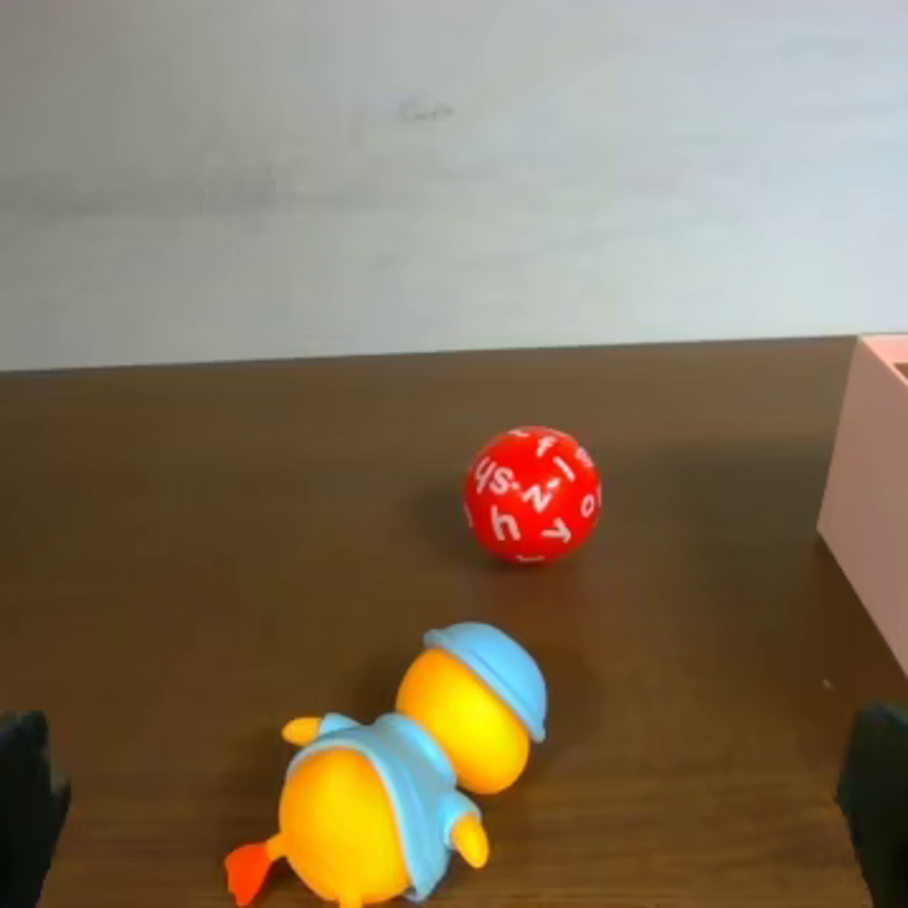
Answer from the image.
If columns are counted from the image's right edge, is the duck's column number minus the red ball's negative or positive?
positive
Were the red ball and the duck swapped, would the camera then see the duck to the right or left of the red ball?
right
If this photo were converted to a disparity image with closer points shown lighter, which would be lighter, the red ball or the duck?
the duck
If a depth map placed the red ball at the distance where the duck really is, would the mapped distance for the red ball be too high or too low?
too low
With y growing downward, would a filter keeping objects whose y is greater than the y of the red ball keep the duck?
yes
